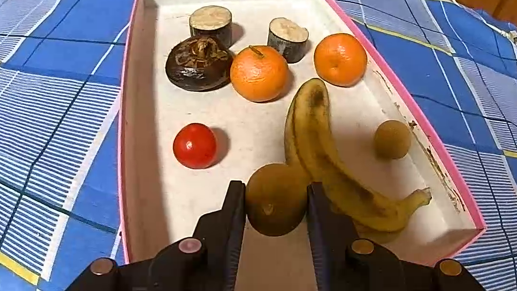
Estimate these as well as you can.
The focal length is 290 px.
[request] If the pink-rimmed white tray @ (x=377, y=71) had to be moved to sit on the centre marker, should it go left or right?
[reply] left
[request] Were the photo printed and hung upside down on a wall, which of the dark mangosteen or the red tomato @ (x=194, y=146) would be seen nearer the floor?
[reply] the dark mangosteen
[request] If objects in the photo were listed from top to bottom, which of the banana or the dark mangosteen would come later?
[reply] the banana
